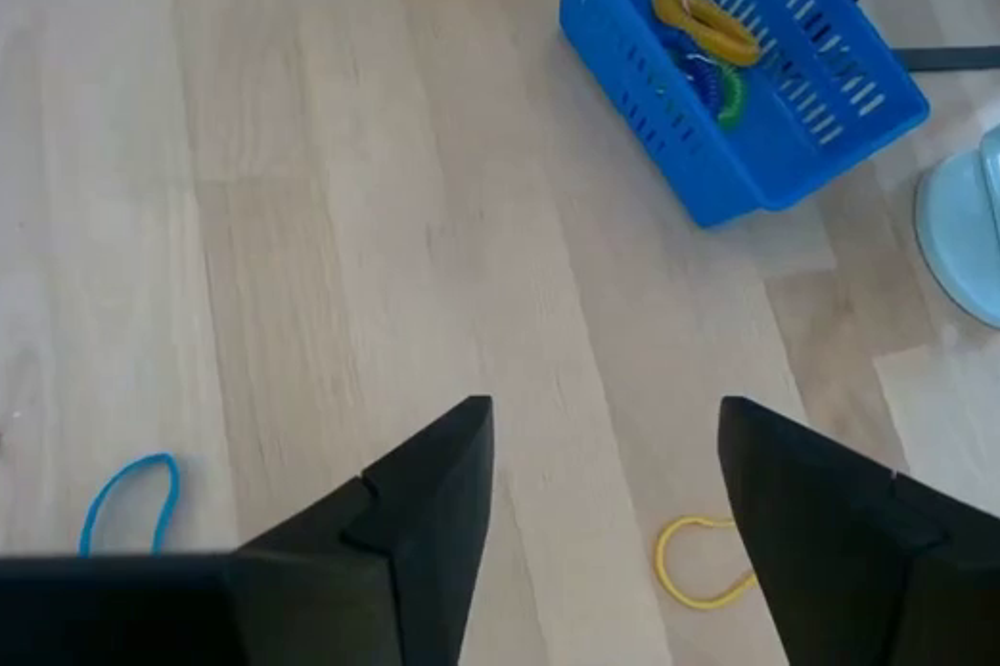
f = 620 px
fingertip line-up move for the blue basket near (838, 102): 12.8 cm to the right, 4.8 cm up
